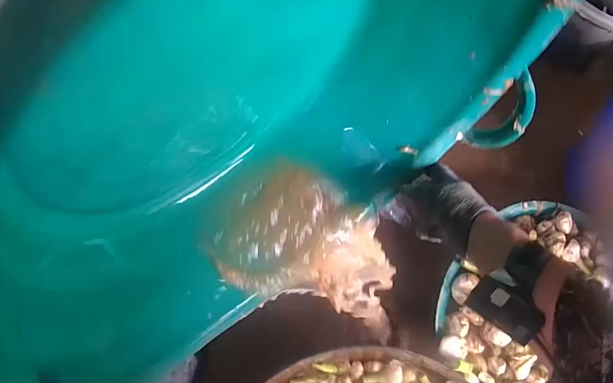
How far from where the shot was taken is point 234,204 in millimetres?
504

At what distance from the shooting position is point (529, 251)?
0.312 meters

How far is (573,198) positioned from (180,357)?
1.100 m

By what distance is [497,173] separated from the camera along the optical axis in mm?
1100

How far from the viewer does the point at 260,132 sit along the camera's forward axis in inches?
18.94

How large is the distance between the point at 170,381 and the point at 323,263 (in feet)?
1.738

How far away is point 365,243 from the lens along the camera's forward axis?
0.567 metres

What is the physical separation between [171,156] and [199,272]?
154 mm

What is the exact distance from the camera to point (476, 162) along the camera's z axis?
110.4cm

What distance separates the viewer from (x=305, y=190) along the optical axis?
0.521 meters

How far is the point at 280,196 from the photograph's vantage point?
20.32 inches

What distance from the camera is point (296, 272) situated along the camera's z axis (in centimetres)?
52.8

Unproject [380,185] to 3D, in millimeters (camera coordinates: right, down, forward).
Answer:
(98, -9, 516)

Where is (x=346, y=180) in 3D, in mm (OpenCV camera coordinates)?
(52, -15, 517)

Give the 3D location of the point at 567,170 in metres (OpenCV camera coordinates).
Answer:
(0.803, -0.095, 1.021)

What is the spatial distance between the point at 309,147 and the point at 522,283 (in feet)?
0.998
